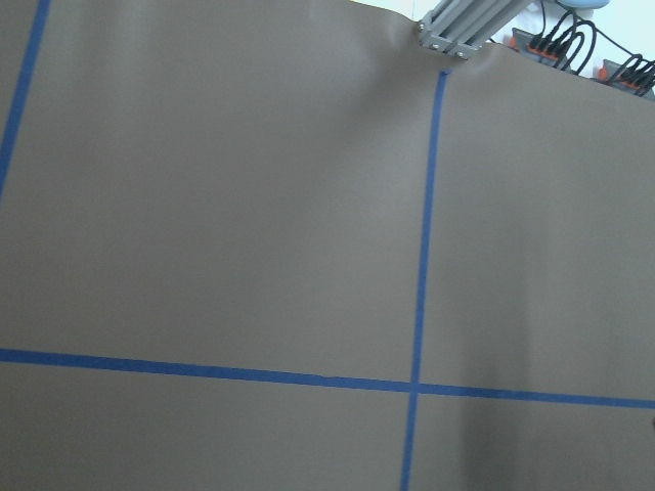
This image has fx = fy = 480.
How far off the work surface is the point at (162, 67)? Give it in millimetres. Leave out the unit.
0
